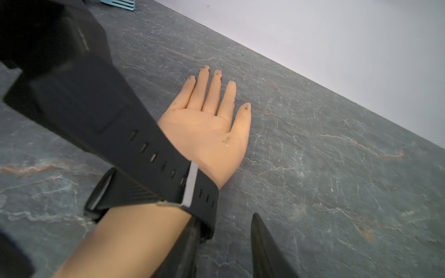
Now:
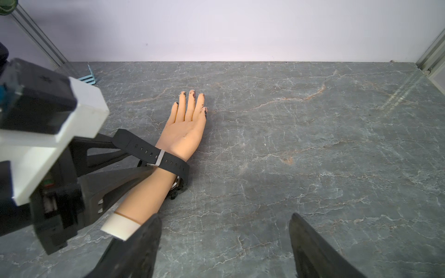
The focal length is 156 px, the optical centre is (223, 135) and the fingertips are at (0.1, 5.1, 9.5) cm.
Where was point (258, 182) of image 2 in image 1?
[322, 248]
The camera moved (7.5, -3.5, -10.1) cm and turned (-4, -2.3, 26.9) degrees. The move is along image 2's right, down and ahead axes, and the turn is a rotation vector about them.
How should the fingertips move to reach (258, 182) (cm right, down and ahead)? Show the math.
Match in image 1: (322, 248)
Lens distortion: small
With the camera's turn undone = (322, 248) rotated by (4, 2.3, -26.9) degrees = (365, 179)
Shift in x = 365 - 258 = 107 px
Pixels from centre = 365 - 223 = 142 px
Depth = (focal length · move right - pixels from centre · move ahead) / shift = (156 · 7.5 - 142 · (-10.1)) / 107 = (1170 - (-1434.2)) / 107 = 2604.2 / 107 = 24.3 cm
Right of the camera ≈ 5.5 cm
Down from the camera ≈ 6.9 cm
From the fingertips = (right, down, depth) - fingertips = (5.5, 6.9, 24.3) - (0.1, 5.1, 9.5) = (5.4, 1.8, 14.8) cm
Would the fingertips close on that exact spot? no
